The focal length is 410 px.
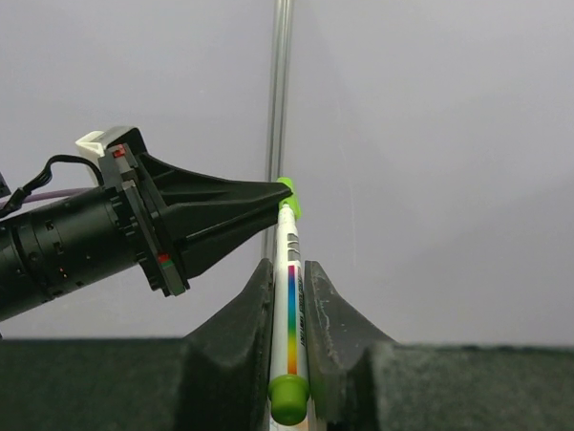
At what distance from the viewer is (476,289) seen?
74.9cm

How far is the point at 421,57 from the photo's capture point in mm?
764

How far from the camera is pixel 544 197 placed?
2.185 ft

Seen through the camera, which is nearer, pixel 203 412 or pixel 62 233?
pixel 203 412

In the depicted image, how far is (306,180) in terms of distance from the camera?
0.96m

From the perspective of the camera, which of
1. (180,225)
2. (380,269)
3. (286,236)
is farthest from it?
(380,269)

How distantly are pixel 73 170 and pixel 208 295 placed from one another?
1.292 ft

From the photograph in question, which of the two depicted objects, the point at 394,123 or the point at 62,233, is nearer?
the point at 62,233

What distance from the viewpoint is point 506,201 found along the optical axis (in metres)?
0.70

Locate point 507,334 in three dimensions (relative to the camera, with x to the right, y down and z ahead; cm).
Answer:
(39.4, 21.4, 72.5)

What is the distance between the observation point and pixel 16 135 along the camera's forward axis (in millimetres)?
574

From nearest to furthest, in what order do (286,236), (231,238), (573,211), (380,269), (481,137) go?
(286,236) < (231,238) < (573,211) < (481,137) < (380,269)

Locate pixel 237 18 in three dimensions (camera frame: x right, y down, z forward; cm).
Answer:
(-10.3, -40.7, 85.8)

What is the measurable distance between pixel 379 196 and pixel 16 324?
2.185 ft

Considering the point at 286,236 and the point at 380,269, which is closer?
the point at 286,236

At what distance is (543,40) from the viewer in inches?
25.33

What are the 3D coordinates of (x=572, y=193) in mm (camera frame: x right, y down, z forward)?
(452, -35, 641)

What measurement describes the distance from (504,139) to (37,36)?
736 mm

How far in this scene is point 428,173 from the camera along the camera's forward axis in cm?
78.0

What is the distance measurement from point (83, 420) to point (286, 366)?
70mm

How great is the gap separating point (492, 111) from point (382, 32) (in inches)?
10.50

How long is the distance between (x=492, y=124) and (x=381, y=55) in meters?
0.26

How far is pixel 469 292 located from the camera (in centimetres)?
75.8
